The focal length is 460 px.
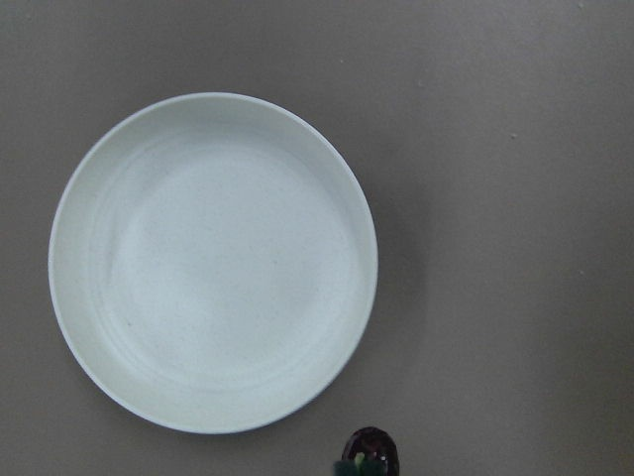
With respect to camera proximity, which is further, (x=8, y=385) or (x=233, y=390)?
(x=8, y=385)

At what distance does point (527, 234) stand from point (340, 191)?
0.390 ft

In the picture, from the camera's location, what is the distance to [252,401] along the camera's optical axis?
0.921 ft

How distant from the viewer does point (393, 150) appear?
0.294 metres

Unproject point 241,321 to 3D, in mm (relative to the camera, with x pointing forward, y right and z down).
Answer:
(290, -49, 54)

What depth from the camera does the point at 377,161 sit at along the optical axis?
0.294 meters

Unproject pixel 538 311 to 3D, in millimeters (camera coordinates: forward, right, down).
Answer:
(281, 135, 46)

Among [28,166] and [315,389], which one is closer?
[315,389]

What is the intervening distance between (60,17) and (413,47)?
247mm

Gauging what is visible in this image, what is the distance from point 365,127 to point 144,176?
14.6 centimetres

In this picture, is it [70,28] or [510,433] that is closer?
[510,433]

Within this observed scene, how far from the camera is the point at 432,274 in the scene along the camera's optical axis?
28.7cm

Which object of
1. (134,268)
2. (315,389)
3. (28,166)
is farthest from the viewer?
(28,166)

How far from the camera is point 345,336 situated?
0.277 m

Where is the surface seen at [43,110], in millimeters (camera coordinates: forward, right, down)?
(318, -192, -88)

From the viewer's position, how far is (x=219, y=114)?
0.285 metres

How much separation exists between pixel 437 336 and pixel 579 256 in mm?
99

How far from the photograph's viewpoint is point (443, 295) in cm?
28.6

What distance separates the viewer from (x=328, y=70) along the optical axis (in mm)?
301

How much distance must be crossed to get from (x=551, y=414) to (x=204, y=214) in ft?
0.811

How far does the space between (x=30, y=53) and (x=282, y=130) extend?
0.646 ft

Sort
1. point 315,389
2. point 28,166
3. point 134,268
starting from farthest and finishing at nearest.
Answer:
point 28,166, point 134,268, point 315,389

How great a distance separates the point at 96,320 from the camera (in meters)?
0.288
